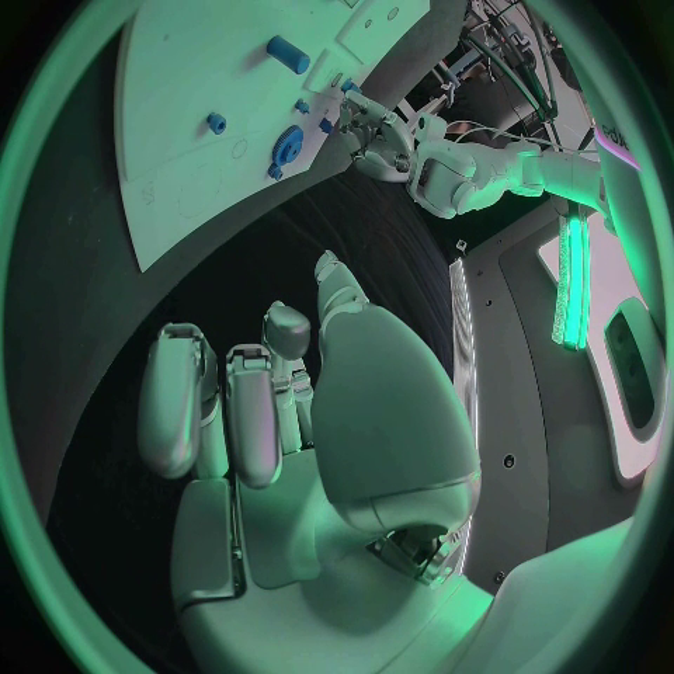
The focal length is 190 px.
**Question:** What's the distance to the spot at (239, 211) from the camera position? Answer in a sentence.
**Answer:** From the lens, the spot at (239, 211) is about 1.0 feet away.

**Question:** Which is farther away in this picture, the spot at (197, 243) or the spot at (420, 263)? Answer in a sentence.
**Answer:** Comparing the spot at (420, 263) and the spot at (197, 243), the more distant object is the spot at (420, 263).

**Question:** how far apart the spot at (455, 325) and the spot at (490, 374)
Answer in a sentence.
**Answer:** The direct distance between the spot at (455, 325) and the spot at (490, 374) works out to 2.3 feet.

